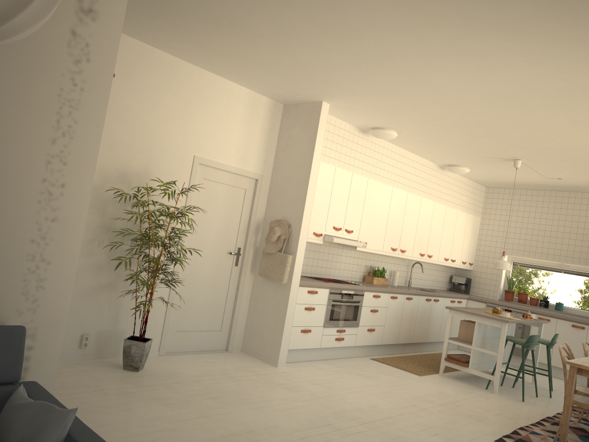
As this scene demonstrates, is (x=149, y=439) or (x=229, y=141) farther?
(x=229, y=141)

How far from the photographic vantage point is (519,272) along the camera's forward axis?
8.84 meters

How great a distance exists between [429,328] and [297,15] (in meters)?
5.64

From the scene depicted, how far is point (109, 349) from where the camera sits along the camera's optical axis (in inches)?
184

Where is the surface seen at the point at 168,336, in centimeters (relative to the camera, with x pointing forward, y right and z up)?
(516, -128, -120)

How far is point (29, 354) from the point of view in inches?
98.7

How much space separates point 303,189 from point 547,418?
3.41 meters

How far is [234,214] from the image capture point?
18.5 ft

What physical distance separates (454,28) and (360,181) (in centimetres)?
337

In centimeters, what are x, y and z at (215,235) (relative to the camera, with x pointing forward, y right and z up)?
(548, -84, -20)

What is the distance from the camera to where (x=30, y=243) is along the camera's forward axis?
2466mm

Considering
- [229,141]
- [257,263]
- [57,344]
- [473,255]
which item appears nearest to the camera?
[57,344]

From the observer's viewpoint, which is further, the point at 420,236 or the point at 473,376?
the point at 420,236

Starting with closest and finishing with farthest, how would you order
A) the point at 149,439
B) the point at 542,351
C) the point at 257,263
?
the point at 149,439 → the point at 257,263 → the point at 542,351

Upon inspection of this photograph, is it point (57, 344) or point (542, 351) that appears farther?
point (542, 351)

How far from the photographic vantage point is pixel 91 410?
343cm

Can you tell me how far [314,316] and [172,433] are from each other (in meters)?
2.76

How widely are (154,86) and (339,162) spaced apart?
246 centimetres

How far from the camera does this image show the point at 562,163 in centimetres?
651

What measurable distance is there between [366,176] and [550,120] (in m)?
2.39

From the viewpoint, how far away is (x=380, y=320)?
6819mm

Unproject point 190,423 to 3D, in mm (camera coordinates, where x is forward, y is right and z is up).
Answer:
(3495, -715, -1415)

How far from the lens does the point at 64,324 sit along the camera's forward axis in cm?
262
